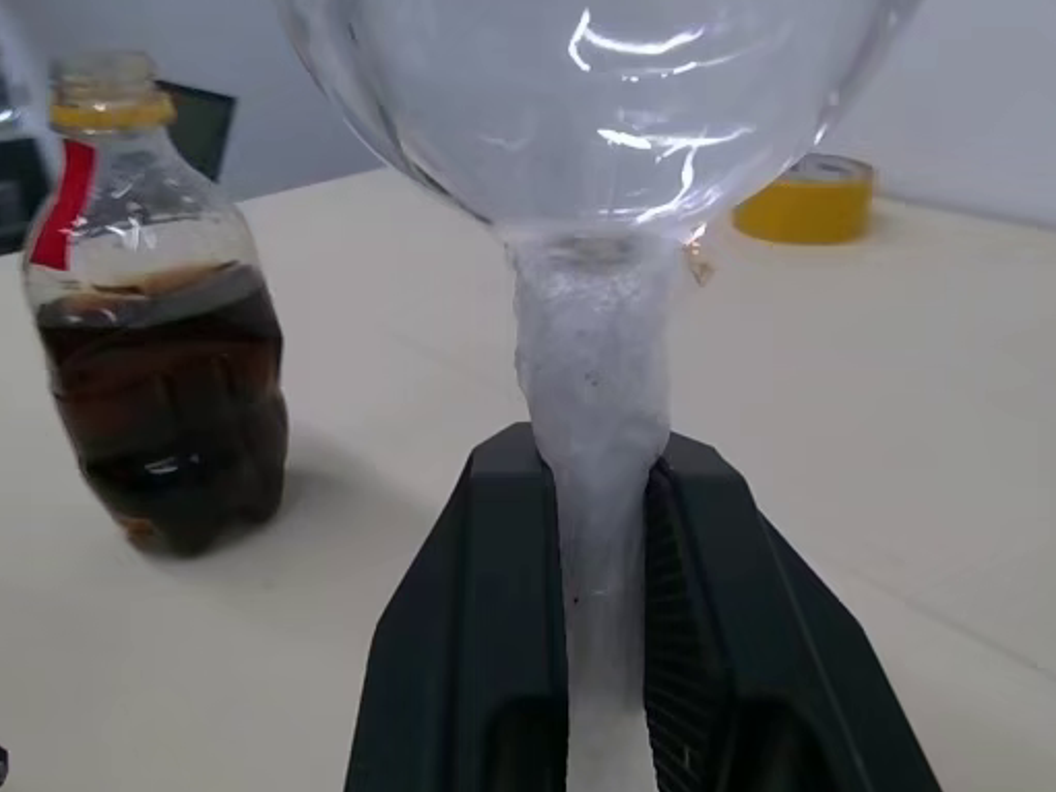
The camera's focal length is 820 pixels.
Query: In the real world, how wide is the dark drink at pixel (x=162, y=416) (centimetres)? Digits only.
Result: 6.9
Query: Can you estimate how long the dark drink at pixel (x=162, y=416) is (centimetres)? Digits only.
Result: 16.6
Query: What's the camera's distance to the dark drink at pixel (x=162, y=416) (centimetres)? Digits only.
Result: 26.2
